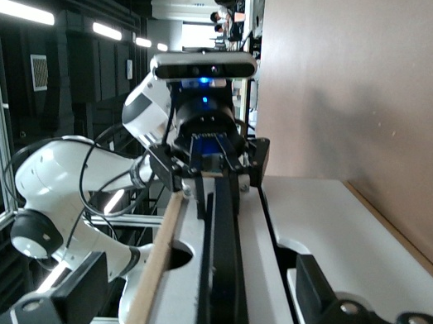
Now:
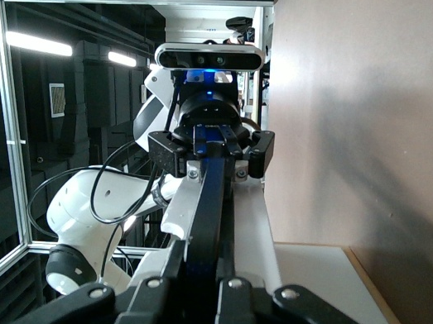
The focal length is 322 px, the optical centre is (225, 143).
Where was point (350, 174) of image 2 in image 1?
[350, 109]
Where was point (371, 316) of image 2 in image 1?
[373, 228]
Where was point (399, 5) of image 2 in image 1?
out of view
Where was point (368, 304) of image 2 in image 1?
[369, 220]
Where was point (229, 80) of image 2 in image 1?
moved
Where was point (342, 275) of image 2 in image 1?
[342, 200]
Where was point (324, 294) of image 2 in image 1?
[326, 213]
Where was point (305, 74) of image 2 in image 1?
[302, 26]
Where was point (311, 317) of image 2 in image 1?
on the gripper
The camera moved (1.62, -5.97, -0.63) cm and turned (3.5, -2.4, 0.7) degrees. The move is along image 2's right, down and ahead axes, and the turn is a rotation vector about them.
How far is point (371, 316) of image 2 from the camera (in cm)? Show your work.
Same point in image 1: (373, 228)
Lens distortion: small
Corrected for the turn = (373, 228) rotated by (-3.5, 2.4, -0.7) degrees = (394, 249)
Disparity in y = 249 - 316 = -67 px
Pixels from centre = 249 - 143 = 106 px
Depth = (focal length * move down - pixels from centre * move ahead) / disparity = (322 * (-5.97) - 106 * (-0.63)) / (-67) = (-1922.34 - (-66.78)) / (-67) = -1855.56 / (-67) = 27.7 cm
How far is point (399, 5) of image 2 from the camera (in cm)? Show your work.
Same point in image 1: out of view, so can't triangulate
Depth ≈ 29.1 cm
